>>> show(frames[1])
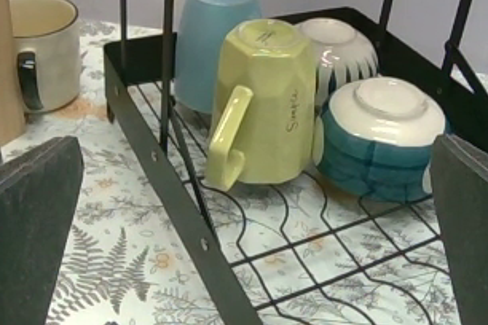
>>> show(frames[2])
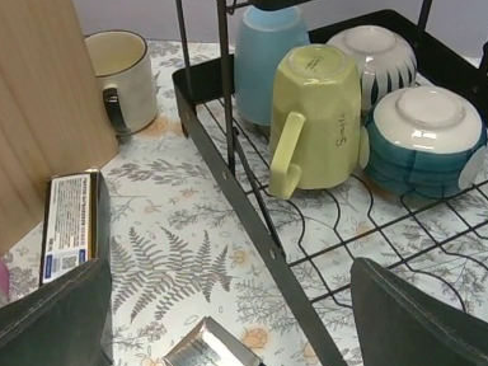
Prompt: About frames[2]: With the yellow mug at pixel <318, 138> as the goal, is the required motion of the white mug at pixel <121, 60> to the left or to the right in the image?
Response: right

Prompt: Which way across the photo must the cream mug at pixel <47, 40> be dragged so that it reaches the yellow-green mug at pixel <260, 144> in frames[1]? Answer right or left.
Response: right

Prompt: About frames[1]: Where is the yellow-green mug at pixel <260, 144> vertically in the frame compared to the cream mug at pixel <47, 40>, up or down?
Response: down

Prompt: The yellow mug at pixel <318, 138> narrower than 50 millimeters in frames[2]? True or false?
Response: false

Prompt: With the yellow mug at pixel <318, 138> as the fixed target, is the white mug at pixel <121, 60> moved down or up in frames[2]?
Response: down

